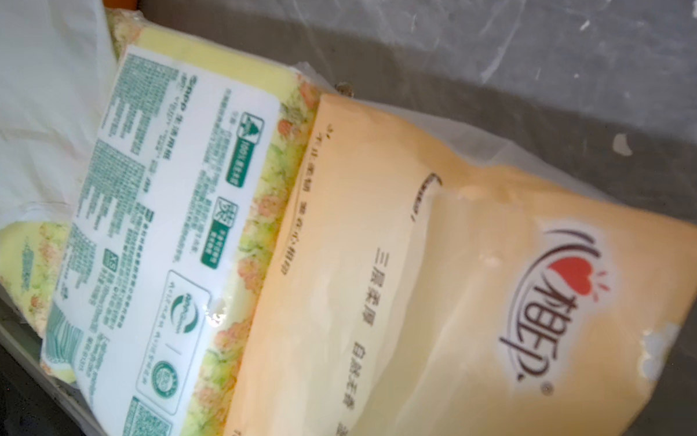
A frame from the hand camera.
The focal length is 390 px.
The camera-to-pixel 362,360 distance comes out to 8.9 cm.
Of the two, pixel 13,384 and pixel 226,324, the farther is pixel 13,384.
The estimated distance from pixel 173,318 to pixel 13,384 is 23.1 cm.
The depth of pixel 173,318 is 12.3 cm.
